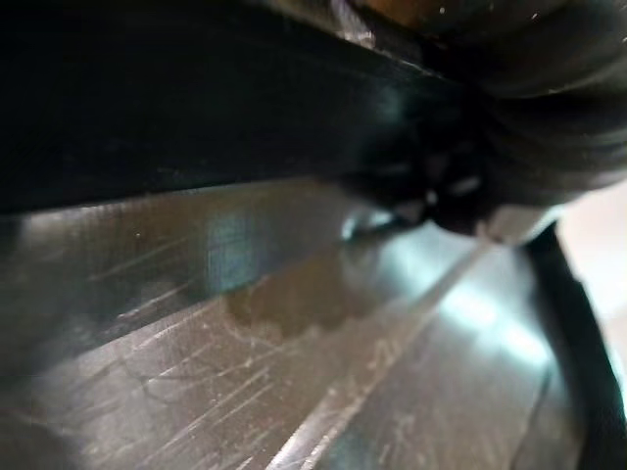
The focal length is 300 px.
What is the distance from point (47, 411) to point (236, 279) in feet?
0.11

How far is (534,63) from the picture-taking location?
0.157ft

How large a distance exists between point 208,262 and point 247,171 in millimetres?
22

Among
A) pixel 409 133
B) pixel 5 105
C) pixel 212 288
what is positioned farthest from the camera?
pixel 409 133

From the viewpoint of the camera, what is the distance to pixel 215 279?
60 millimetres

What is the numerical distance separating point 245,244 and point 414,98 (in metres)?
0.05

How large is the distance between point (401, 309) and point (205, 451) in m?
0.07

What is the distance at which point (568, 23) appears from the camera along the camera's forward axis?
4.3 cm

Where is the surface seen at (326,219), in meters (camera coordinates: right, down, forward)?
(0.001, -0.006, 0.082)

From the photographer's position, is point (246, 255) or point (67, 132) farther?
point (246, 255)

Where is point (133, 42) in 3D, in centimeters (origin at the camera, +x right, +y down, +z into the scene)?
(-2.5, -2.6, 3.9)

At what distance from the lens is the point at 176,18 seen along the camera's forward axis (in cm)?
3.9

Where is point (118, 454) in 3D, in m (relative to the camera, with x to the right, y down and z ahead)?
(-0.031, 0.033, 0.045)

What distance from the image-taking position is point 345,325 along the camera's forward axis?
81 millimetres

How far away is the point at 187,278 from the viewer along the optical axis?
0.06 metres

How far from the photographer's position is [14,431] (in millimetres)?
39

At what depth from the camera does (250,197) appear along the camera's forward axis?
6.9 cm

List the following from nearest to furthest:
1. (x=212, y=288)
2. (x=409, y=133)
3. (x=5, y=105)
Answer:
(x=5, y=105) < (x=212, y=288) < (x=409, y=133)

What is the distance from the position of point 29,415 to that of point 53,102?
0.142 ft

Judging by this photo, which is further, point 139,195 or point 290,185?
point 290,185

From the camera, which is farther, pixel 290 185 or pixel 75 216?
pixel 290 185

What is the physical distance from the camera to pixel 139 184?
0.180ft

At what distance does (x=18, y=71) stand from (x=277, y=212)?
1.87 inches
